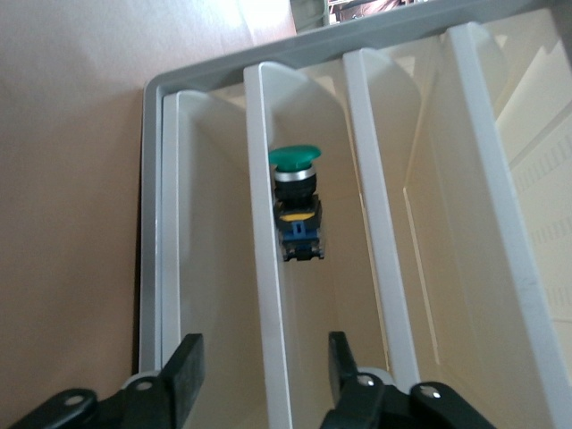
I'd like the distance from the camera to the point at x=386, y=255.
approximately 19.2 centimeters
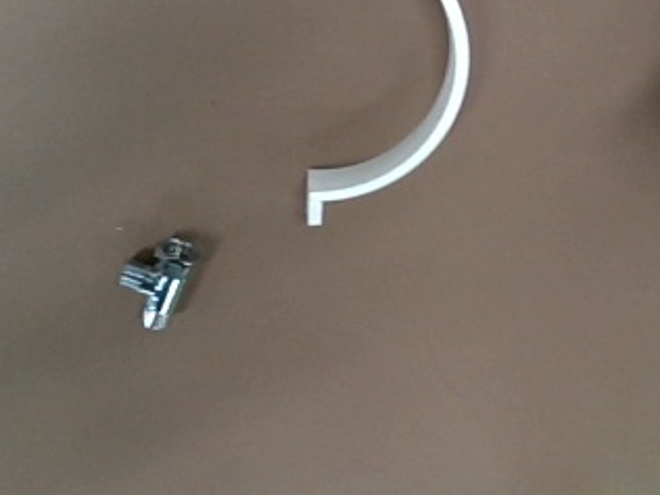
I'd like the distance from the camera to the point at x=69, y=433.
approximately 57.6 centimeters
